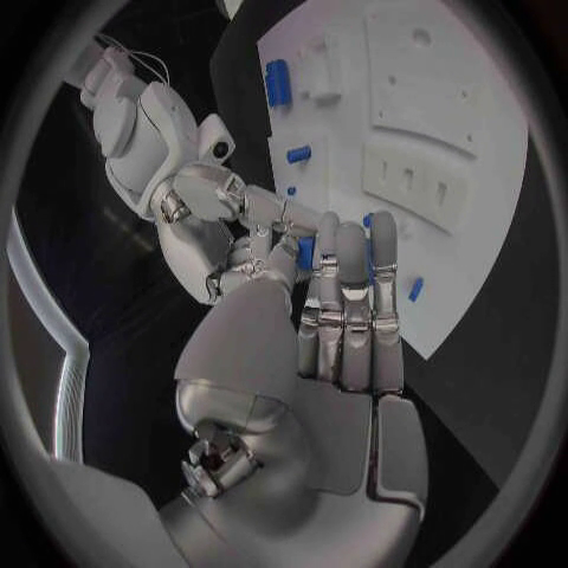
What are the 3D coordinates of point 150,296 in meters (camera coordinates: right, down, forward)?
(-1.010, 0.073, 0.950)

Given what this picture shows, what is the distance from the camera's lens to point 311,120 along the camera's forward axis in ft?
0.612

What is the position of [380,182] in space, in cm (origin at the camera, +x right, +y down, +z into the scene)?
(10.7, -9.2, 15.1)

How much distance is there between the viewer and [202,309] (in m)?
0.845

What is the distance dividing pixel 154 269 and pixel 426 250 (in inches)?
61.31

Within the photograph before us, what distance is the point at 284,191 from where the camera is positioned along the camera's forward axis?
1.006 ft

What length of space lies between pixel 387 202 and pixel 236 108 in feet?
1.467

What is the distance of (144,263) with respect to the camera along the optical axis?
1.028 metres

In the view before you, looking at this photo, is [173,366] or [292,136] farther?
[173,366]

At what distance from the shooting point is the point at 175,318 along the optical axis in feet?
2.694

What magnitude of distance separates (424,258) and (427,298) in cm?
4.5

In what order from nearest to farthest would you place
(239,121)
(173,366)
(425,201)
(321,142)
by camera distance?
(425,201) < (321,142) < (239,121) < (173,366)

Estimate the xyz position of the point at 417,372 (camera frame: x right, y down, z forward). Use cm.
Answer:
(22.7, 12.2, 20.7)

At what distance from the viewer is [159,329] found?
2.571 feet

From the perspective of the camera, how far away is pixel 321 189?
0.231 meters

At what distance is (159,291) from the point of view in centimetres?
96.8

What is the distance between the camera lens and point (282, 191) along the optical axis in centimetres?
31.2

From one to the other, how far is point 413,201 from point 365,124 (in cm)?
8.7

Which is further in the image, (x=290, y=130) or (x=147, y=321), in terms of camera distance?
(x=147, y=321)

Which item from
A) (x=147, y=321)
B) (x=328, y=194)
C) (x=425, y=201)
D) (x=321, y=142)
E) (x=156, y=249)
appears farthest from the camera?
(x=156, y=249)

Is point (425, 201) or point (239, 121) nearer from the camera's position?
point (425, 201)

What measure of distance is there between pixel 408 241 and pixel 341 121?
0.144m

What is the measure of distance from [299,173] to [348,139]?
0.334ft
